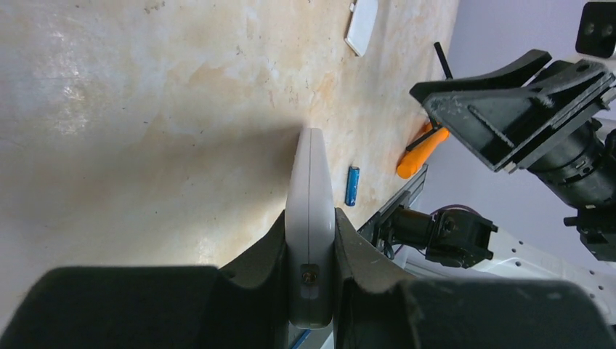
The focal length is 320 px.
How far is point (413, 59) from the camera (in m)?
0.44
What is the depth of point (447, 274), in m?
0.83
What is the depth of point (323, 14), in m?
0.21
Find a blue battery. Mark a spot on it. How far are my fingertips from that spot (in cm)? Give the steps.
Where the fingertips would meet: at (313, 215), depth ~ 14.9 cm
Blue battery: at (354, 170), depth ~ 31.9 cm
Forward = object depth - fingertip depth = 31.9 - 14.9 = 17.0 cm
Right of the fingertips ~ 4.2 cm
Down from the fingertips ~ -2.3 cm
Total distance = sqrt(forward**2 + right**2 + down**2) = sqrt(17.0**2 + 4.2**2 + (-2.3)**2) = 17.7 cm
